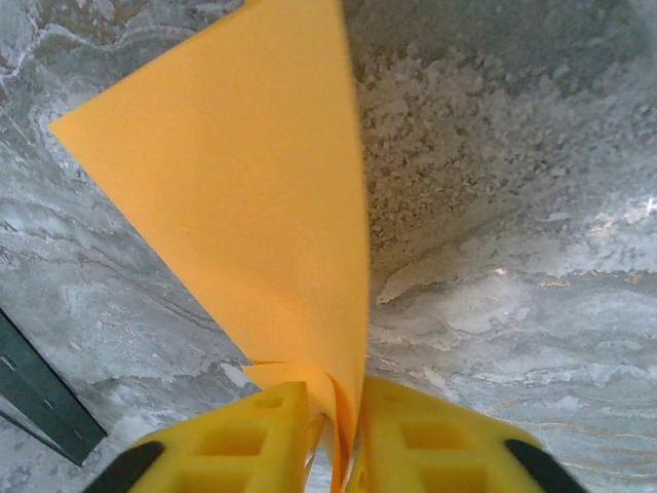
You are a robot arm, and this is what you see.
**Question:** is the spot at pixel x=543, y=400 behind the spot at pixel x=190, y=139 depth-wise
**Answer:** yes

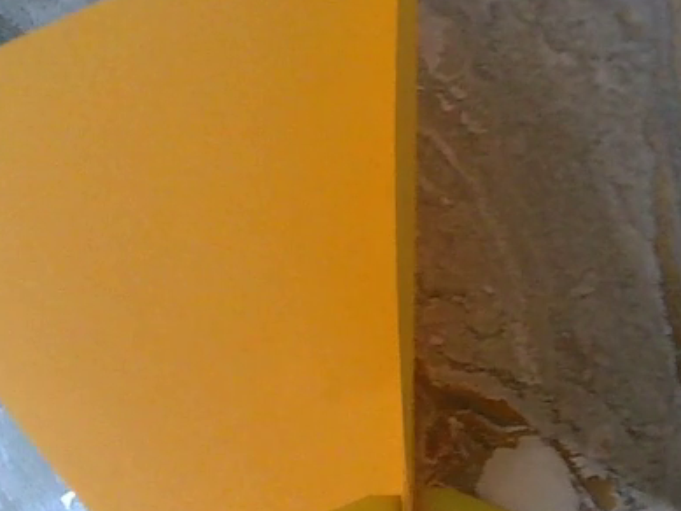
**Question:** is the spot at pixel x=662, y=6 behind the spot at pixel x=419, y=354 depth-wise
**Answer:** no

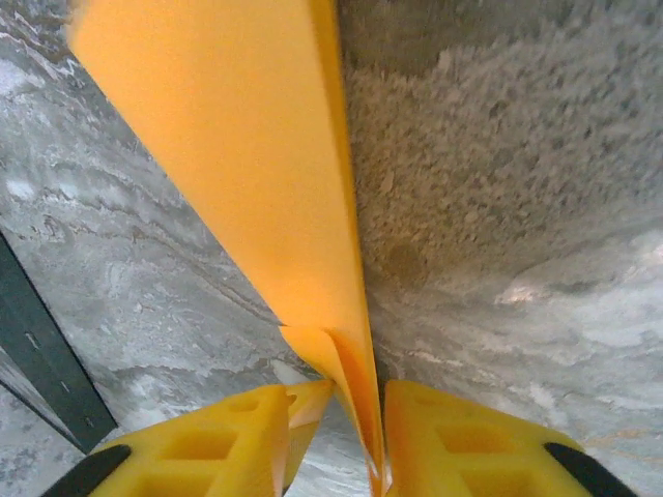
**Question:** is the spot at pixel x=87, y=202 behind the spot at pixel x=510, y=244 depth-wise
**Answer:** yes

